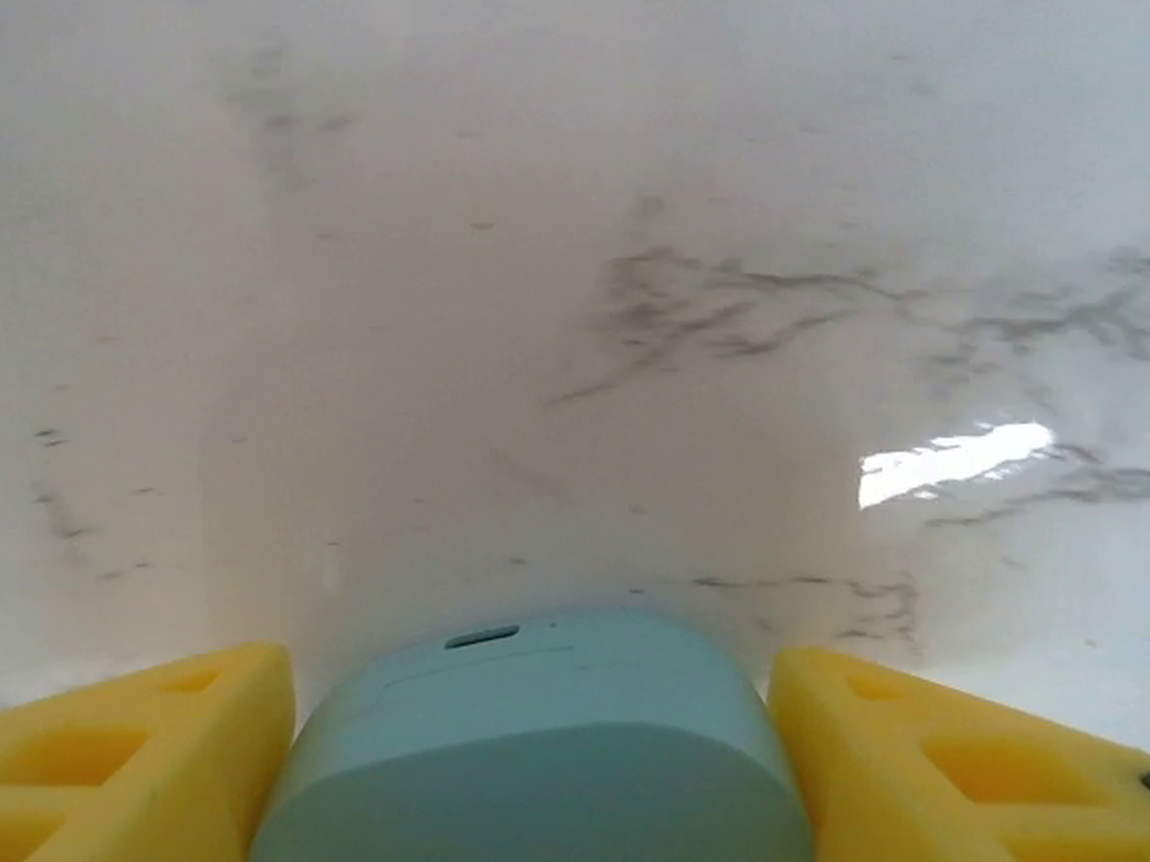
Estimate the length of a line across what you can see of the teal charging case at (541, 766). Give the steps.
Physical span ≈ 4.9 cm
Endpoints: (288, 766), (788, 766)
Span in pixels = 788 - 288 = 500 px
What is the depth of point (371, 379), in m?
0.08
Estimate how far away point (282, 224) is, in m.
0.08
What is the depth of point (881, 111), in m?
0.07
